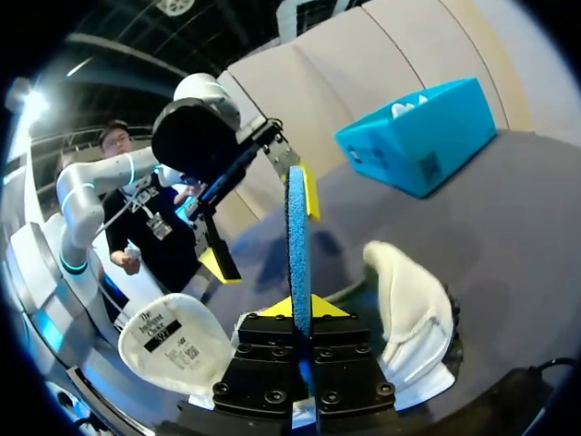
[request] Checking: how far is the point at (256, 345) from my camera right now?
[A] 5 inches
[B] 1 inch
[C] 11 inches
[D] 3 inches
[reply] [D]
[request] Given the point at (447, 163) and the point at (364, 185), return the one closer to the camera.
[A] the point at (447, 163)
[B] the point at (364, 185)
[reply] [A]
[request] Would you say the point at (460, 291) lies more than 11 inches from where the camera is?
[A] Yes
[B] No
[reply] [B]
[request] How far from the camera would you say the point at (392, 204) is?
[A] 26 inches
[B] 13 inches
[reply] [B]
